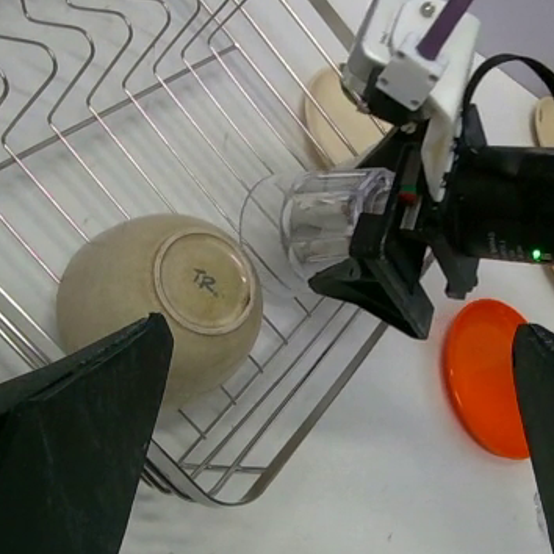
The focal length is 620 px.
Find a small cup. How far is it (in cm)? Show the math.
Position in the image: (172, 265)
Edge pixels: (77, 254), (250, 349)
Size in pixels = sqrt((250 - 77)**2 + (349 - 254)**2) = 197 px
Physical size ~ 10.7 cm
Distance from the camera = focal length * physical size / size in pixels = 620 * 10.7 / 197 = 33.7 cm
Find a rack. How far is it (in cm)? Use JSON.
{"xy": [89, 61], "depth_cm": 42.7}
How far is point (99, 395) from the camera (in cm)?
11.0
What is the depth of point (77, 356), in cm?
11.5
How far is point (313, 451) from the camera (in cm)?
43.6
